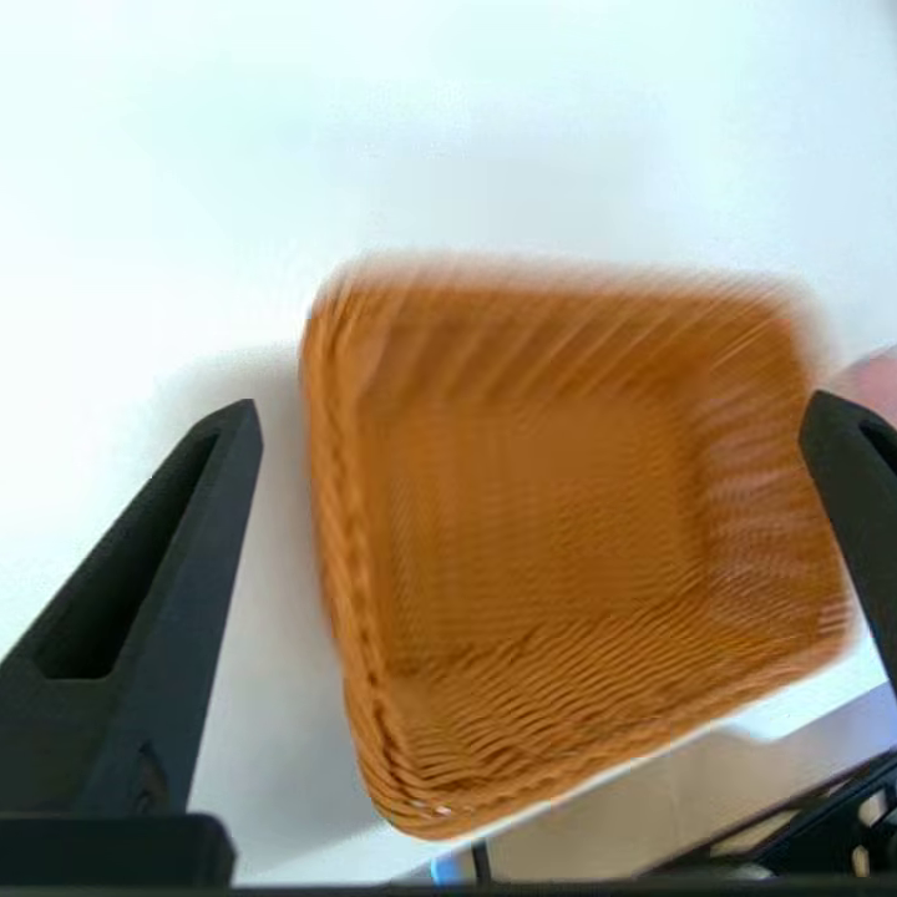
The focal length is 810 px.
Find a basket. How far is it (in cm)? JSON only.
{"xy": [571, 523], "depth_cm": 42.1}
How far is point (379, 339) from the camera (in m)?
0.302
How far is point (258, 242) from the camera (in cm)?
35.2
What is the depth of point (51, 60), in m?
0.312
